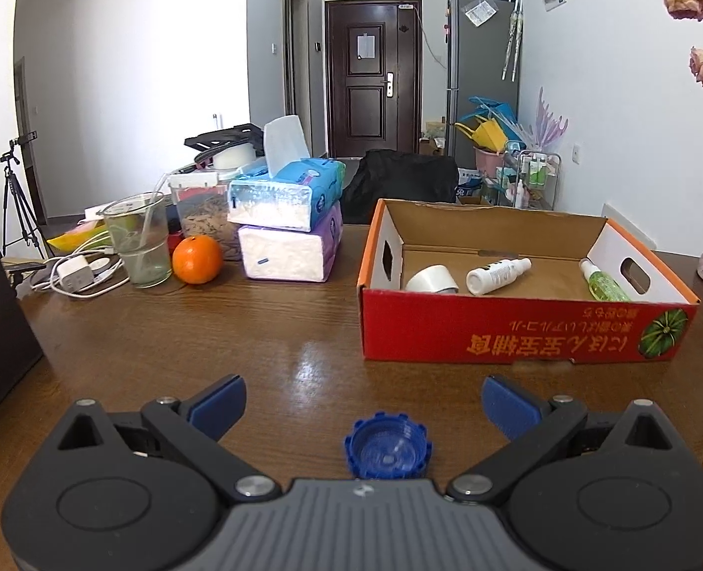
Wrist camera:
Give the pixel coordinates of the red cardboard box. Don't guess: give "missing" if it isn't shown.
(517, 333)
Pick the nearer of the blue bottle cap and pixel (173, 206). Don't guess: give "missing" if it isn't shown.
Should be the blue bottle cap.
